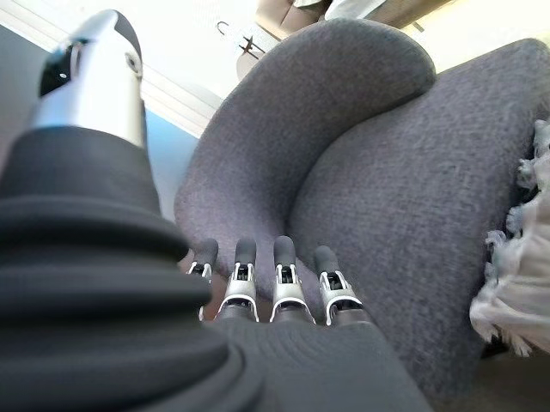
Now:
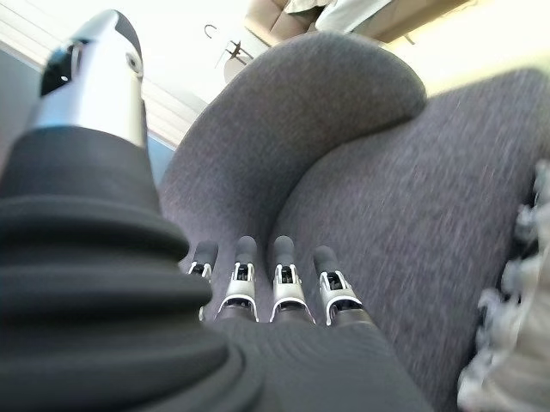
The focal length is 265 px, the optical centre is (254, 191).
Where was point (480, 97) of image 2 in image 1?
[484, 67]
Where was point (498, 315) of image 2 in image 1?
[504, 248]
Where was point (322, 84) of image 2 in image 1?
[337, 66]
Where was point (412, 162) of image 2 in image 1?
[423, 130]
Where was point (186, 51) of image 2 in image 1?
[200, 48]
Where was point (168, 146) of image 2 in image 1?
[191, 135]
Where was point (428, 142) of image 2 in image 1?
[438, 112]
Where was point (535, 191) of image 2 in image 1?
[535, 146]
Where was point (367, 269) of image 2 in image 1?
[384, 224]
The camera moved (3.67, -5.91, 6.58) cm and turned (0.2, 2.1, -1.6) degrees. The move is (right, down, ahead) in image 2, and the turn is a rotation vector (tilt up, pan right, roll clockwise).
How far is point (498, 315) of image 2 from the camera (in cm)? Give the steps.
In image 1: (504, 248)
Lens distortion: too large to triangulate
Depth by eye ~ 33.4 cm
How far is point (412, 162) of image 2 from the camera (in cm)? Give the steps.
In image 1: (423, 130)
Lens distortion: small
With the camera's turn undone = (423, 130) rotated by (-0.2, -2.1, 1.6) degrees = (411, 137)
Disparity in y = 137 - 162 = -25 px
Pixels from centre = 137 - 191 = -54 px
Depth = (focal length * move down - pixels from centre * move ahead) / disparity = (265 * (-5.91) - (-54) * 6.58) / (-25) = (-1566.15 - (-355.32)) / (-25) = -1210.83 / (-25) = 48.4 cm
